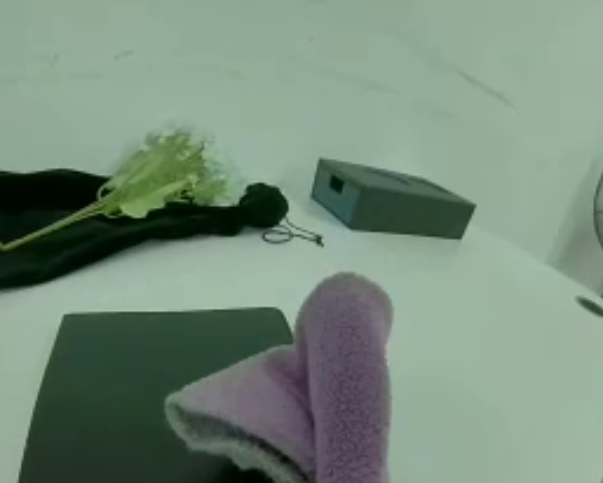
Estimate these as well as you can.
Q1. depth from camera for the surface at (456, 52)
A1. ~72.9 centimetres

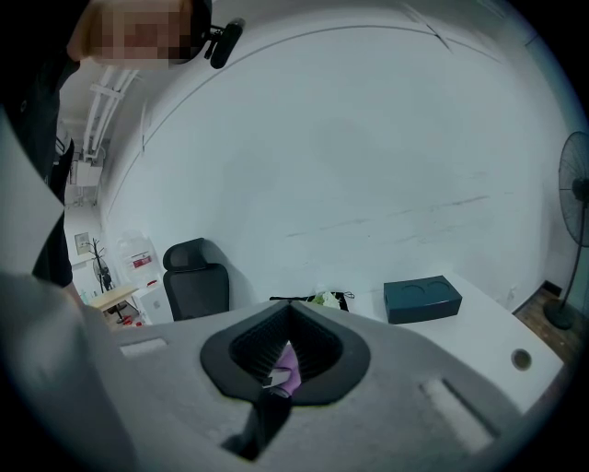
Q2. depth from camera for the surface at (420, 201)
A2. ~42.0 centimetres

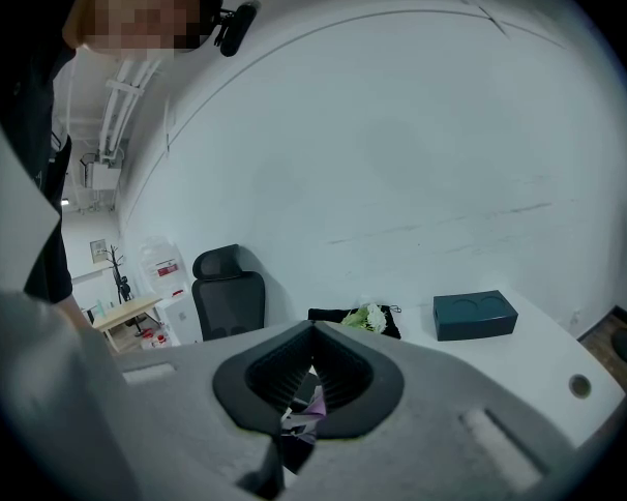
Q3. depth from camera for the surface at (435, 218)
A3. ~45.2 centimetres

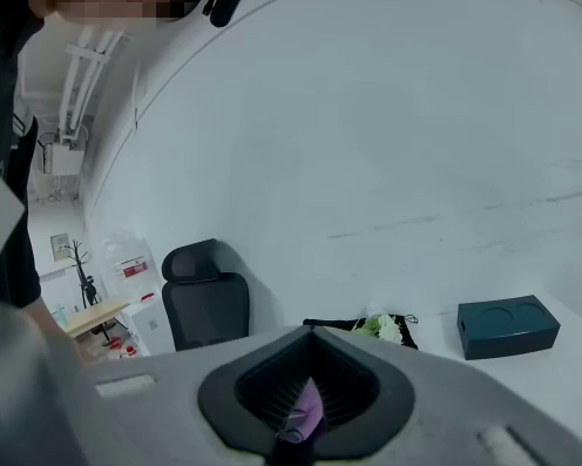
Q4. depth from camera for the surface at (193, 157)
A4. ~76.0 centimetres

